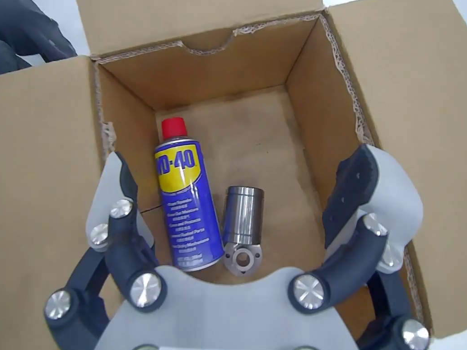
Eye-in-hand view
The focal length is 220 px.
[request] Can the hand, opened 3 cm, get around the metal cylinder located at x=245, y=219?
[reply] Nope.
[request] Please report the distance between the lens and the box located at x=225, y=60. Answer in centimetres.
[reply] About 25.1 cm.
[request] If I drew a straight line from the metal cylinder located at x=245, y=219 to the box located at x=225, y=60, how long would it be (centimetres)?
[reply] About 19.5 cm.
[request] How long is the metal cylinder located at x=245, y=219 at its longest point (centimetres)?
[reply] About 12.1 cm.
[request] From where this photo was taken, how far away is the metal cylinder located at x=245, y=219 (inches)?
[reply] About 10.7 in.
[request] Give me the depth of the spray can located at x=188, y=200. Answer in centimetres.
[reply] About 26.2 cm.
